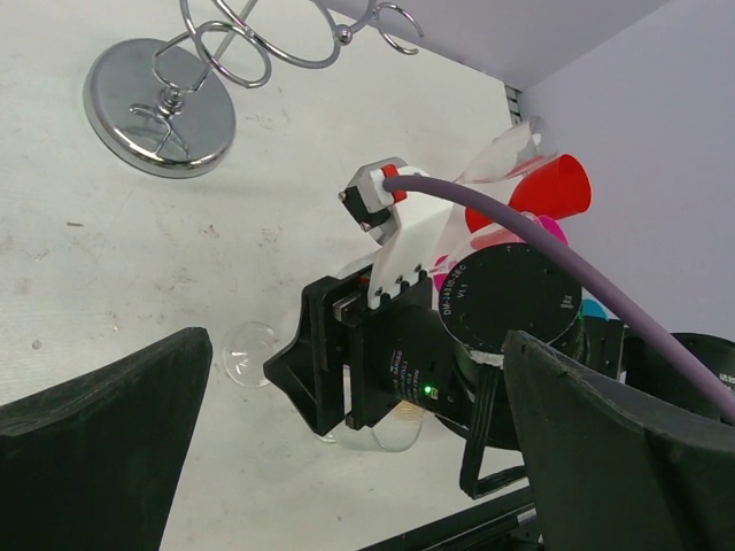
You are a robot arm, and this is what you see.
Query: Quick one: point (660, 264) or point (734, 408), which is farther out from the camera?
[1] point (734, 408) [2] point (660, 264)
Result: [2] point (660, 264)
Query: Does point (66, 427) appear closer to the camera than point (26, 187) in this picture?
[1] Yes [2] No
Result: [1] Yes
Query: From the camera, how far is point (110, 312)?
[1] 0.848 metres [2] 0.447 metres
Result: [2] 0.447 metres
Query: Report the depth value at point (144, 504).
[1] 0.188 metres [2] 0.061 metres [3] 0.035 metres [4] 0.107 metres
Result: [4] 0.107 metres
